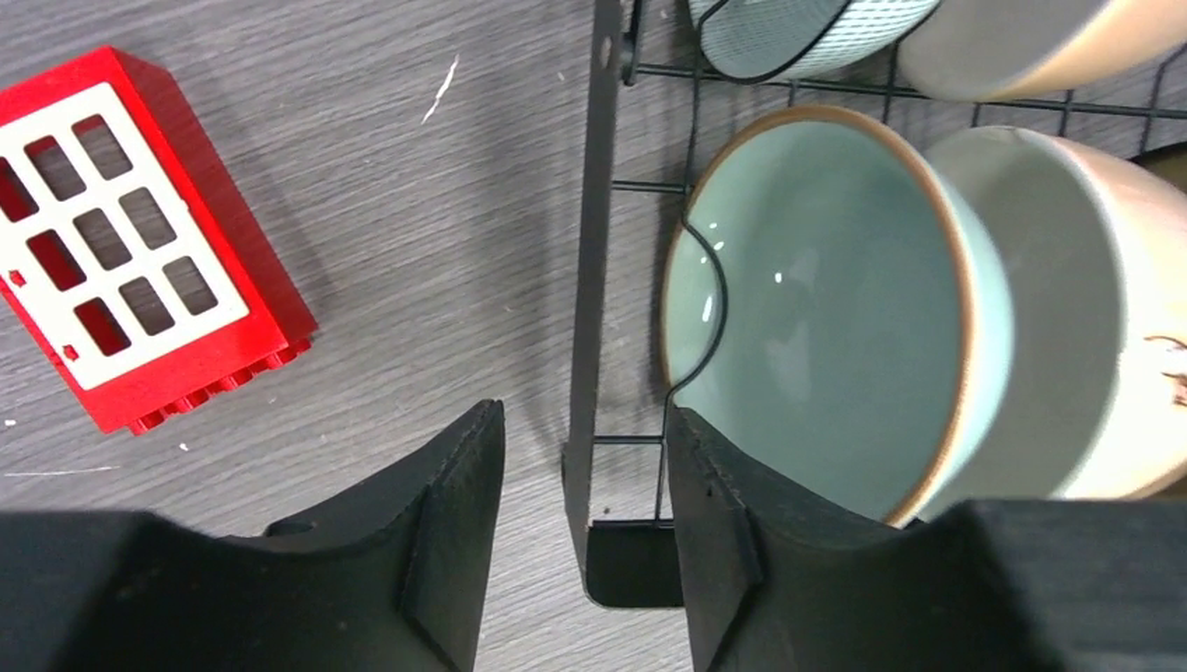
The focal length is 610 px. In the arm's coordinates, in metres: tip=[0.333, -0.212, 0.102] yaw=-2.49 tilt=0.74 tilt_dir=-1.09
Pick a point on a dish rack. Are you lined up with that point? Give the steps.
Dish rack: pixel (624, 549)
Spot straight below the gripper: (552, 354)
Offset right in the picture ≈ 0.024 m
Offset up in the picture ≈ -0.071 m
Picture right, in the arm's axes = (cos(yaw), sin(yaw)) = (cos(-2.49), sin(-2.49)) = (-0.795, -0.606)
Picture up, in the arm's axes = (-sin(yaw), cos(yaw)) = (0.606, -0.795)
Move = offset right · picture right + offset up · picture up = 0.024 · (-0.795, -0.606) + (-0.071) · (0.606, -0.795) = (-0.062, 0.042) m
Target = tip + move = (0.333, -0.212) + (-0.062, 0.042) = (0.271, -0.170) m
Length of the move = √((-0.062)² + 0.042²) = 0.075 m
Lined up (within 0.02 m)? 0.075 ≥ 0.02, so no
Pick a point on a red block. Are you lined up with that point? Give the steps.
Red block: pixel (150, 293)
Spot straight below the gripper: (552, 354)
Offset right in the picture ≈ -0.123 m
Offset up in the picture ≈ 0.027 m
Picture right, in the arm's axes = (cos(yaw), sin(yaw)) = (cos(-2.49), sin(-2.49)) = (-0.795, -0.606)
Picture up, in the arm's axes = (-sin(yaw), cos(yaw)) = (0.606, -0.795)
Move = offset right · picture right + offset up · picture up = -0.123 · (-0.795, -0.606) + 0.027 · (0.606, -0.795) = (0.114, 0.053) m
Target = tip + move = (0.333, -0.212) + (0.114, 0.053) = (0.447, -0.159) m
Length of the move = √(0.114² + 0.053²) = 0.126 m
Lined up (within 0.02 m)? 0.126 ≥ 0.02, so no
